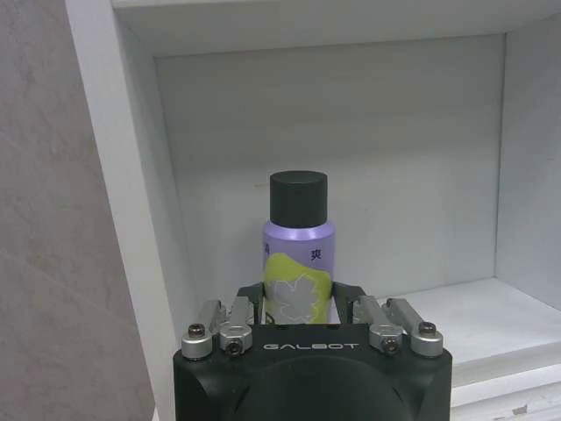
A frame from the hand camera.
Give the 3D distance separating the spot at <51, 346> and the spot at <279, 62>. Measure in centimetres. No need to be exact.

Approx. 28 centimetres.

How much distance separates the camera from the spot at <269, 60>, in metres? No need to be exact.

Approx. 0.24 metres.

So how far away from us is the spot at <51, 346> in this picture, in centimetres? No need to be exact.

Approx. 27 centimetres.

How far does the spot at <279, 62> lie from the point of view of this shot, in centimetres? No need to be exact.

Approx. 24 centimetres.

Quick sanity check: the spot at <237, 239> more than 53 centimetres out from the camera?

No.

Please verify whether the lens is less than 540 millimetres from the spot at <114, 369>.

Yes.

